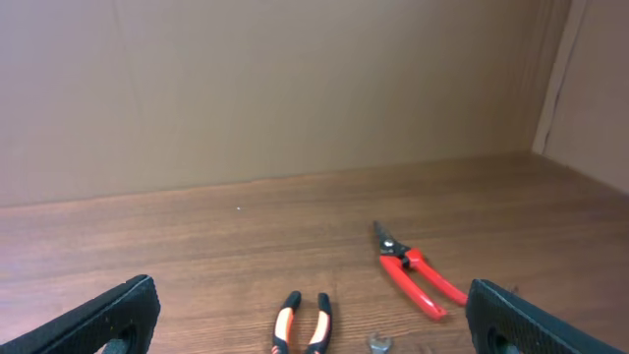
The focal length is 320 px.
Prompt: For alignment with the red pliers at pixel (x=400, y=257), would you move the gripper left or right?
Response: right

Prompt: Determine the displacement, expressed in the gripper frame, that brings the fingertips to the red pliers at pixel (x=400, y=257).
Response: 10.6 cm right, 17.7 cm down and 23.8 cm forward

